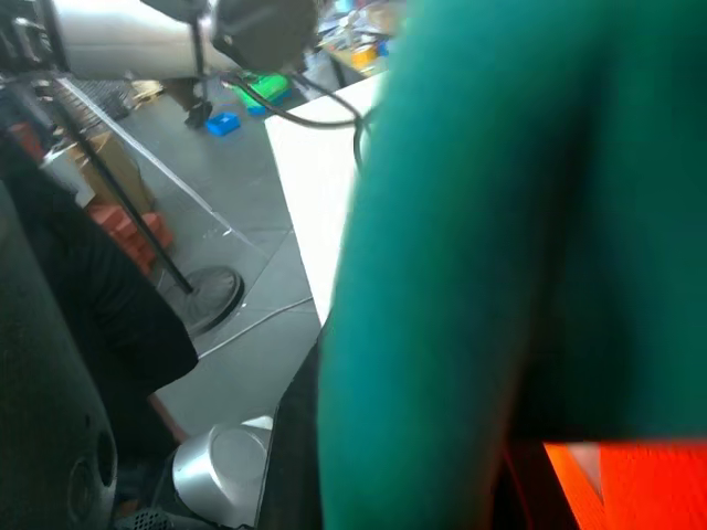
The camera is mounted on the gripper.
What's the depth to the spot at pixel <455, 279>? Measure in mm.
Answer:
about 56 mm
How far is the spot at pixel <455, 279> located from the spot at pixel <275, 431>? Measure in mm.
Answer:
about 34 mm
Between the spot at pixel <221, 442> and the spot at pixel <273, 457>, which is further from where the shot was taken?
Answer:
the spot at pixel <221, 442>
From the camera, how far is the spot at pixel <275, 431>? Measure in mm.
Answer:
about 64 mm
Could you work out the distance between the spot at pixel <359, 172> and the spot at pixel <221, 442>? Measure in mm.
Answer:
about 412 mm
